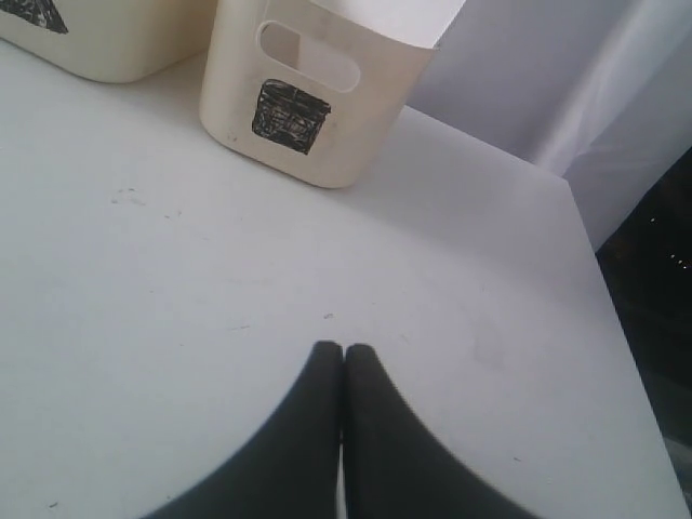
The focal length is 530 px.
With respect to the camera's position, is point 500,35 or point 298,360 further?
point 500,35

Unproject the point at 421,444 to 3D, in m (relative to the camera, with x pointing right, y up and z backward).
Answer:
(0.011, -0.029, -0.075)

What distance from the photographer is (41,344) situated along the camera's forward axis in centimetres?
26.3

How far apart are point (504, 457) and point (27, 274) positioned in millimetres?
286

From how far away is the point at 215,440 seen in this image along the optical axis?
0.26 metres

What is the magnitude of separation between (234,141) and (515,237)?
28.6 centimetres

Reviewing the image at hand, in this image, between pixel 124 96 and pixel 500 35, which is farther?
pixel 500 35

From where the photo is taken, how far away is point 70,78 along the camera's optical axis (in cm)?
46.9

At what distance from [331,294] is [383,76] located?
0.16 m

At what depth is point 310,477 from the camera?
0.219ft

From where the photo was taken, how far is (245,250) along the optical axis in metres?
0.37

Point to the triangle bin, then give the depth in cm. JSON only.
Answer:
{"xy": [96, 37], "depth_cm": 45.0}

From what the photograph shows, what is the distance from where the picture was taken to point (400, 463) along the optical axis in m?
0.07

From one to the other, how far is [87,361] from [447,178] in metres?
0.42

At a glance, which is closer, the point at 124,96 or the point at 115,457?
the point at 115,457

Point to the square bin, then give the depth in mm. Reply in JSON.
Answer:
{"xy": [313, 88], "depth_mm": 398}

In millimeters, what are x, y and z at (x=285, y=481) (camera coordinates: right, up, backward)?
(-7, -30, -66)

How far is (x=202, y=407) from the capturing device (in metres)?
0.27

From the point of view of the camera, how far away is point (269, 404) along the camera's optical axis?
0.923 feet
